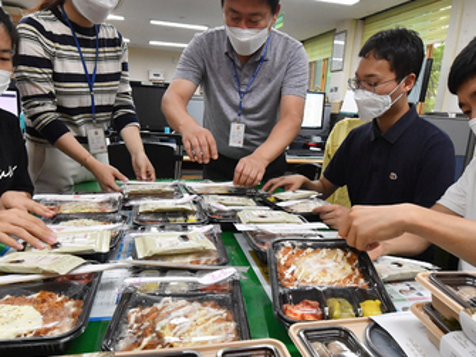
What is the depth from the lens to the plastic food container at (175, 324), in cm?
75.9
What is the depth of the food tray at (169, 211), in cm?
136.9
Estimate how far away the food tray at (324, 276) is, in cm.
89.6
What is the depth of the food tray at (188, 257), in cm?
104.1
